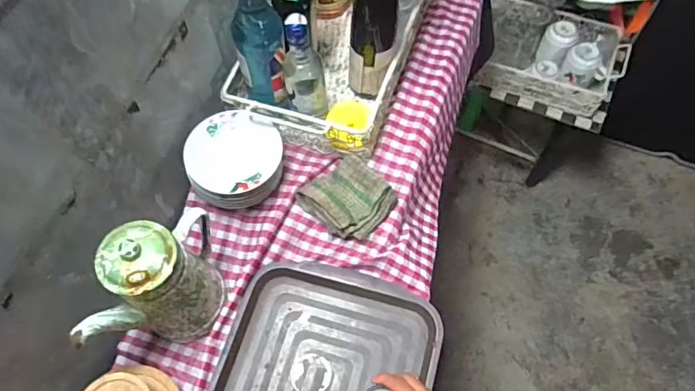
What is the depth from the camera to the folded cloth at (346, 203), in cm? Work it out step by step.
Opposite edges: (319, 174), (376, 229)
Real size parallel to the image plane ≈ 12.5 cm
Size in the image = √((376 - 319)² + (229 - 174)²) = 79 px
Focal length ≈ 480 px
Depth = focal length · real size / size in the image = 480 · 12.5 / 79 = 75.9 cm
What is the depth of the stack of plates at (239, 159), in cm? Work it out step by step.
Opposite edges: (182, 159), (283, 159)
Real size parallel to the image plane ≈ 16.2 cm
Size in the image = 283 - 182 = 101 px
Depth = focal length · real size / size in the image = 480 · 16.2 / 101 = 77.0 cm
